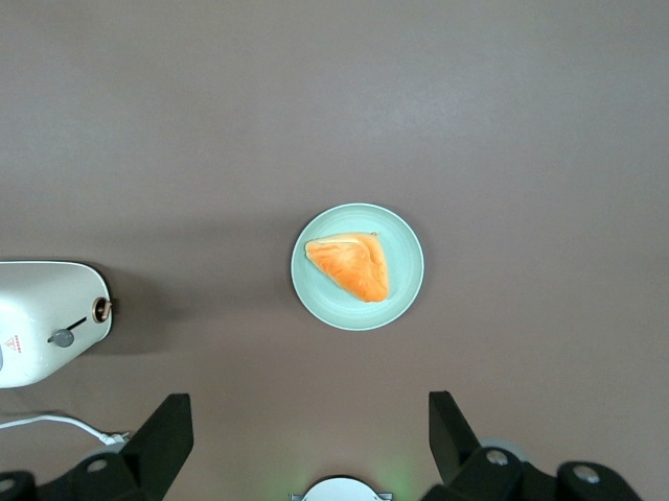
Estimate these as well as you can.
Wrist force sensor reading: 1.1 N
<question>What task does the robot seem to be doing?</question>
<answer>It seems to be getting ready to handle the food or the dish near the middle of the view.</answer>
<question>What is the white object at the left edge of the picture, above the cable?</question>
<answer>It is a white appliance that looks like a toaster, with a slider on its end.</answer>
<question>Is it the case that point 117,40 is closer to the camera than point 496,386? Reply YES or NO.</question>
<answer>YES</answer>
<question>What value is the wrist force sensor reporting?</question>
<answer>The wrist force sensor is reporting 1.1 N.</answer>
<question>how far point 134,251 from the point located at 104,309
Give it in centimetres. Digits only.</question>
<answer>9.8</answer>
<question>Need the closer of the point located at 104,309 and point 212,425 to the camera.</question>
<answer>point located at 104,309</answer>
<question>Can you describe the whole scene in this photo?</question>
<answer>A plain grey-brown surface is seen from above, with a golden pastry on a pale green plate near the middle. A white appliance with a grey slider sits at the left edge, with a white cable below it. Black gripper parts reach in from the bottom, with a white rounded object between them.</answer>
